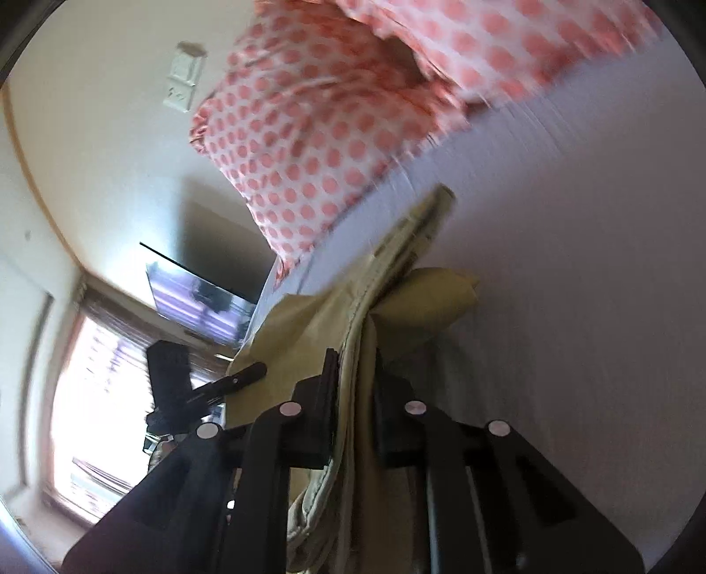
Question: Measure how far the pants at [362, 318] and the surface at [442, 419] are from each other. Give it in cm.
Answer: 5.8 cm

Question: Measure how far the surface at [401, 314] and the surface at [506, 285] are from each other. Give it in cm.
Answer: 6.9 cm

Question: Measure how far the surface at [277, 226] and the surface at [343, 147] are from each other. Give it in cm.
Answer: 21.1 cm

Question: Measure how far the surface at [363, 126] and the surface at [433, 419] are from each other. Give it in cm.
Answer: 36.3 cm

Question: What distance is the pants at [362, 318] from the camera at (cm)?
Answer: 11.8 cm

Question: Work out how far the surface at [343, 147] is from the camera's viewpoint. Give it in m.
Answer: 0.348 m

